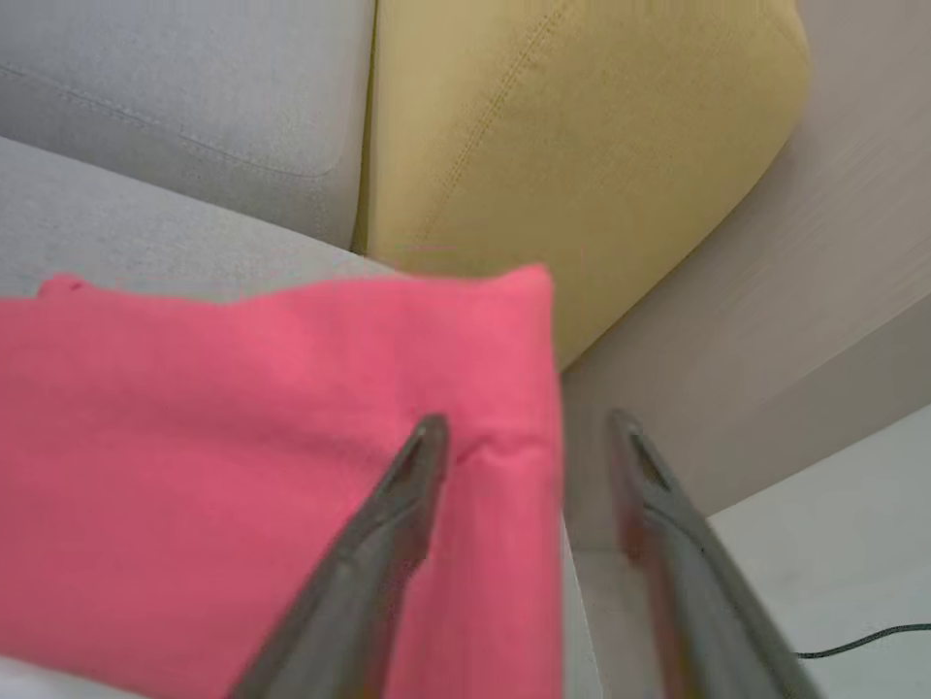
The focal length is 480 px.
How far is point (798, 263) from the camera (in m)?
0.461
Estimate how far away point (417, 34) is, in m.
0.482
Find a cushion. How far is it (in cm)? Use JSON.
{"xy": [585, 119], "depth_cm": 38.3}
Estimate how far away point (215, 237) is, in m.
0.305
